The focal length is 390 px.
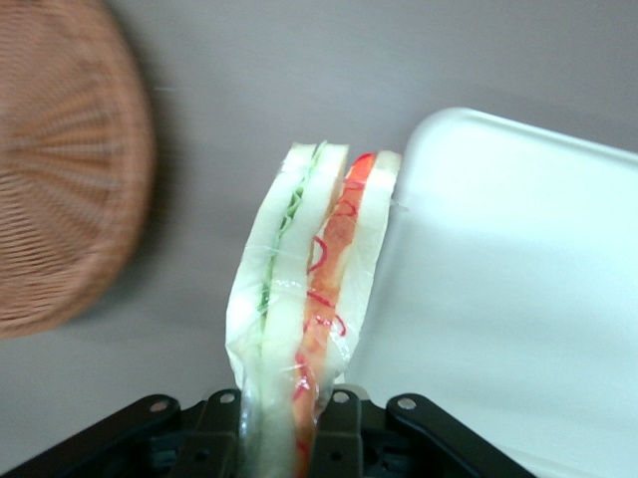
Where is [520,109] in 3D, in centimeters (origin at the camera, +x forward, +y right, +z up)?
(26.8, 13.9, 9.4)

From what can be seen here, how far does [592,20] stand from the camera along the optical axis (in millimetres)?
252

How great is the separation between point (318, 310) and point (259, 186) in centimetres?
18.3

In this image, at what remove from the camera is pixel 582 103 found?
0.862ft

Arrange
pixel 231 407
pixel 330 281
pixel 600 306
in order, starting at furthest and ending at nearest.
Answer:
pixel 600 306
pixel 330 281
pixel 231 407

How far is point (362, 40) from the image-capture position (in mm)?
270

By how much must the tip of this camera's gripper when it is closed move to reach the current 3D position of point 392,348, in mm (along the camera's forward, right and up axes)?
(152, 70, -33)

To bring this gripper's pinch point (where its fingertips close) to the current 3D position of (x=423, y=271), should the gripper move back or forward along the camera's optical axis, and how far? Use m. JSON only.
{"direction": "forward", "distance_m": 0.136}

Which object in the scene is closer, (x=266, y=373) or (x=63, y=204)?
(x=266, y=373)

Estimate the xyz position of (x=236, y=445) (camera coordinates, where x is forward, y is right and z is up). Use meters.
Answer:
(0.099, -0.022, -0.052)

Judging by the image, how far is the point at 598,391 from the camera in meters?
0.303

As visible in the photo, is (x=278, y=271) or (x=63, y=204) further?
(x=63, y=204)

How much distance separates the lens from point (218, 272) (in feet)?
1.043

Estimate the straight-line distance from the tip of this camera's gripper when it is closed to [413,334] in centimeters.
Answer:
17.2

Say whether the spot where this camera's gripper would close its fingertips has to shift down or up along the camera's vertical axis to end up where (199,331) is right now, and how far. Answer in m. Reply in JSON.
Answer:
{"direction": "down", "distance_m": 0.022}

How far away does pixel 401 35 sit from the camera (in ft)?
0.873

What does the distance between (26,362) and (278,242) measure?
13.83 inches

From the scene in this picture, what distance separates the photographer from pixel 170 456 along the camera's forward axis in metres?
0.086

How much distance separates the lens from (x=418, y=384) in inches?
12.61

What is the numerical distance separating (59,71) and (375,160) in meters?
0.257

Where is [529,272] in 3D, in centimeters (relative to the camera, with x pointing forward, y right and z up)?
(29.0, 15.7, -2.1)

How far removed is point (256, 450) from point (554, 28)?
303 mm

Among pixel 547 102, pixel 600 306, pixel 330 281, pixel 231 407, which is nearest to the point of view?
pixel 231 407

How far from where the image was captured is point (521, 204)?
28.0 cm

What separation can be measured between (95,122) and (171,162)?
6.1 centimetres

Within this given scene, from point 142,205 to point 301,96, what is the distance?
0.136m

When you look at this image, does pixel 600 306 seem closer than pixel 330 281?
No
